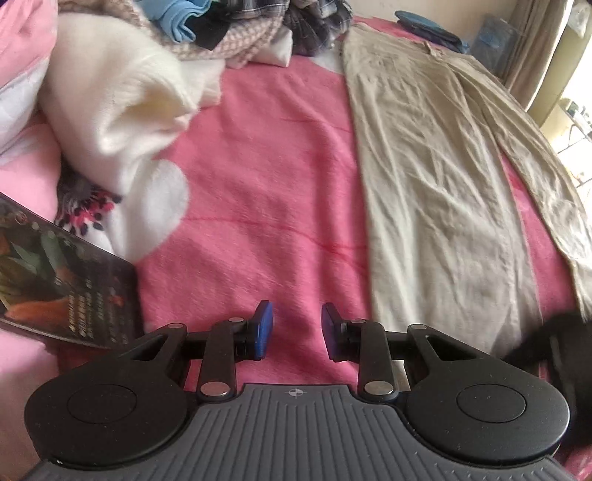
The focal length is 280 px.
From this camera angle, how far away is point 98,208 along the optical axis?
0.595 feet

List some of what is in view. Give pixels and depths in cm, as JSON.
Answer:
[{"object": "pink blanket", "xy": [266, 192], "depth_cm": 20.4}, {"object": "cream fleece garment", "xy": [122, 96], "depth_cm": 12.2}, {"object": "beige trousers", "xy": [437, 173], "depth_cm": 24.9}]

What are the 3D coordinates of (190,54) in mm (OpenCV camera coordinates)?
(-108, -195, 218)

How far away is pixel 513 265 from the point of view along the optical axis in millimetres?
207

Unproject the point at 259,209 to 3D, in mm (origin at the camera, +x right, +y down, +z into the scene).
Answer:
(-27, -26, 197)

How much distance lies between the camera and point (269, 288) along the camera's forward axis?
0.17 metres

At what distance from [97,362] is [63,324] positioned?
0.212ft

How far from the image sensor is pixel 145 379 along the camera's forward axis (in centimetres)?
6.0

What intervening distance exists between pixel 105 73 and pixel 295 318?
0.633 ft

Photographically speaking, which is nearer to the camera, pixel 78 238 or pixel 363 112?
pixel 78 238

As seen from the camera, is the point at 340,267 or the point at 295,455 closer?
the point at 295,455

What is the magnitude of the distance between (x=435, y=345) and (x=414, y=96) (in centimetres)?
37.9

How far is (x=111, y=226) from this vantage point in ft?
0.58

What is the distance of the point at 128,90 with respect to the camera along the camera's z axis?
122 millimetres

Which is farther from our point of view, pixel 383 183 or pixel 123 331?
pixel 383 183

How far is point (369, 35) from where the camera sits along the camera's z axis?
1.519 ft

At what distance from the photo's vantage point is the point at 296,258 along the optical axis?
181 mm

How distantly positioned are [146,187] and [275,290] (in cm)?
13.1
